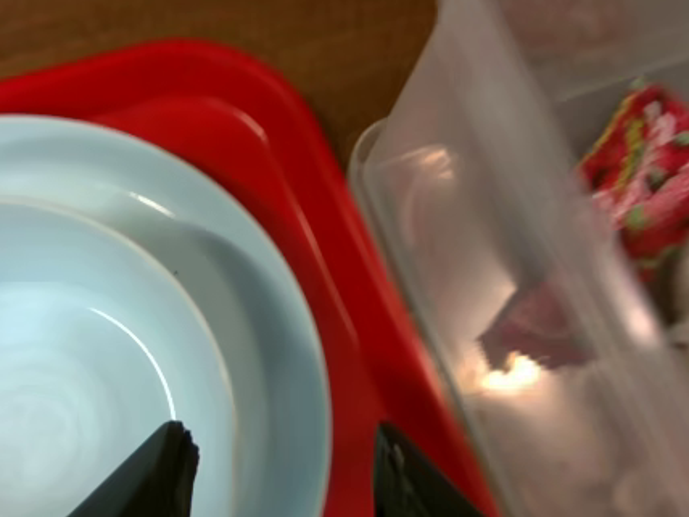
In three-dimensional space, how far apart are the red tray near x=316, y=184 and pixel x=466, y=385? 3in
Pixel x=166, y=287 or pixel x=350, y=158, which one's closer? Pixel x=166, y=287
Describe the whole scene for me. A pale round dish sits on a red tray at the left, with a clear plastic bin beside it on the right. The bin holds something red with a floral look, and a brown wooden surface shows at the top. Two dark gripper tips reach in from the bottom edge.
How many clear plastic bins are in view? Just one.
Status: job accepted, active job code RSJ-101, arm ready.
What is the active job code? The active job code is RSJ-101.
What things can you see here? I can see a pale blue plate, a red tray, a clear plastic container with patterned red fabric in it, a wooden surface and two dark gripper fingers.
